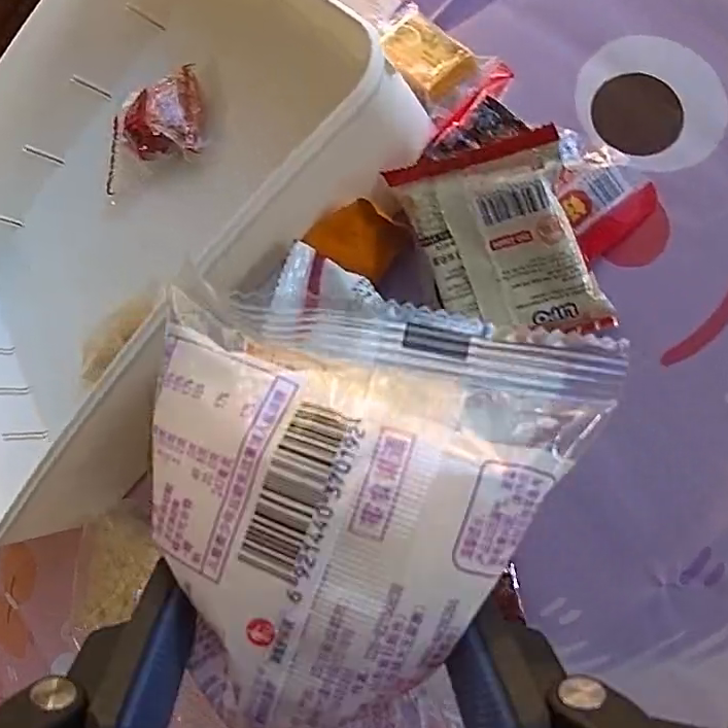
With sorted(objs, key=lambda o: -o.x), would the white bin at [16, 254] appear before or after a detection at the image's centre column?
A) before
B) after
B
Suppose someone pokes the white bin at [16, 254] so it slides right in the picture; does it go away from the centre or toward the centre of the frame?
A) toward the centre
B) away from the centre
A
